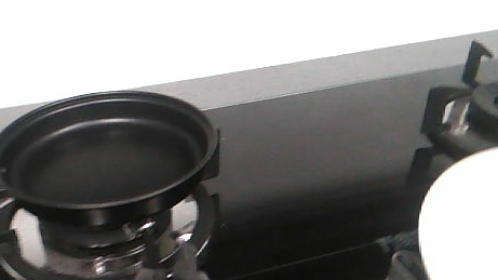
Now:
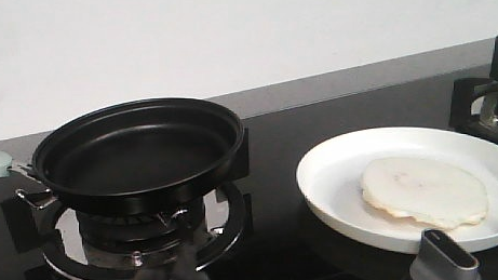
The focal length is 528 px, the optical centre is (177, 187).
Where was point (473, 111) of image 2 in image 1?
[444, 119]
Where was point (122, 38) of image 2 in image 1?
[91, 15]
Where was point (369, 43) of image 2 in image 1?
[345, 35]
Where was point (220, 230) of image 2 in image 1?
[188, 237]
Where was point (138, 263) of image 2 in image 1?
[100, 270]
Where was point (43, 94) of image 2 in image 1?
[4, 70]
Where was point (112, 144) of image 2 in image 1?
[78, 138]
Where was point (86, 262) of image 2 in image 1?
[45, 266]
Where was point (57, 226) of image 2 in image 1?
[13, 225]
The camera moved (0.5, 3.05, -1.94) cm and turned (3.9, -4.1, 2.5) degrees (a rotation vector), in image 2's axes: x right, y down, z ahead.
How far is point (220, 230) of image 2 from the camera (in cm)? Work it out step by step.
Same point in image 1: (188, 237)
Lens distortion: small
With the camera's turn undone = (188, 237) rotated by (-3.9, 4.1, -2.5) degrees = (229, 272)
Parallax in y = 272 - 230 = 42 px
Pixels from centre = 272 - 187 = 85 px
Depth = (focal length * move down - pixels from centre * move ahead) / parallax = (528 * 3.05 - 85 * (-1.94)) / 42 = (1610.4 - (-164.9)) / 42 = 1775.3 / 42 = 42.3 cm
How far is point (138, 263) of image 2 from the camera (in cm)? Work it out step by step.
Same point in image 1: (100, 270)
Lens distortion: small
With the camera's turn undone = (100, 270) rotated by (-3.9, 4.1, -2.5) degrees = (142, 309)
Parallax in y = 309 - 263 = 46 px
Pixels from centre = 309 - 187 = 122 px
Depth = (focal length * move down - pixels from centre * move ahead) / parallax = (528 * 3.05 - 122 * (-1.94)) / 46 = (1610.4 - (-236.68)) / 46 = 1847.08 / 46 = 40.2 cm
